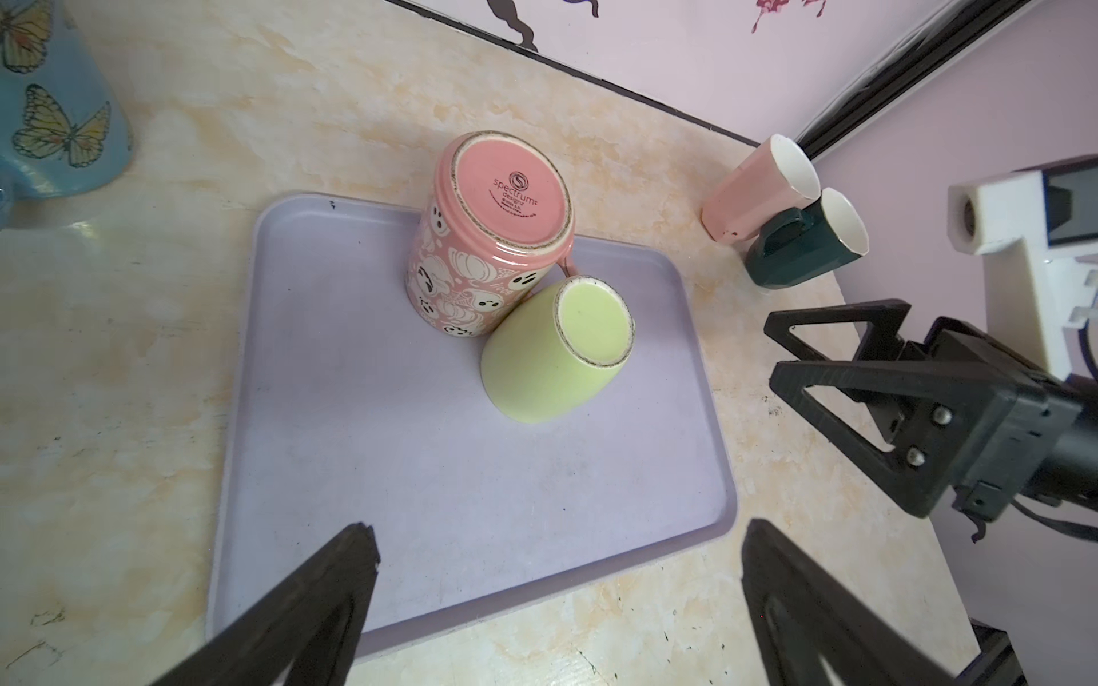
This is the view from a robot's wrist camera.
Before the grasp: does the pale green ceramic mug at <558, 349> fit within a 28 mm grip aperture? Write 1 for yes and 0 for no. 0
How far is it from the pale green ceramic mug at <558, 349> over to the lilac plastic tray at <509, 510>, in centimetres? about 12.6 cm
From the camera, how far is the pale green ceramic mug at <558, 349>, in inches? about 8.5 in
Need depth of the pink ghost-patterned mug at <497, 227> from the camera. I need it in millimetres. about 203 mm
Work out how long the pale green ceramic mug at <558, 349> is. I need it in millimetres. about 115 mm
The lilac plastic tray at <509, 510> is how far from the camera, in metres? about 0.269 m
